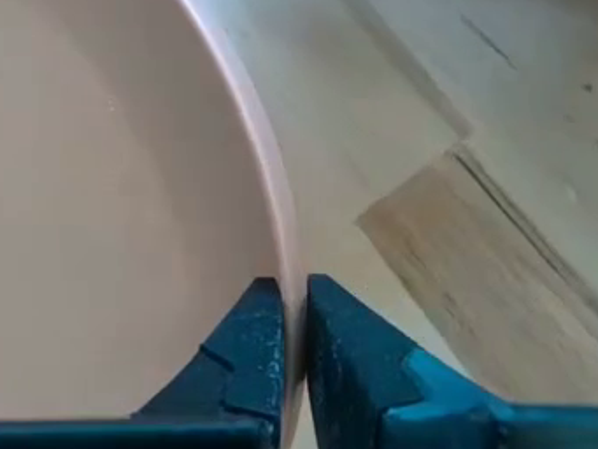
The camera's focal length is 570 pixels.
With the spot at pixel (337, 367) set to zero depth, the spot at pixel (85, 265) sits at 0.069 meters.
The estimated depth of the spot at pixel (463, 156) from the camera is 0.166 meters.
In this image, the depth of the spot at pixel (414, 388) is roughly 0.066 meters.
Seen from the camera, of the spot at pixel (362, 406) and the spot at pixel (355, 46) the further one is the spot at pixel (355, 46).
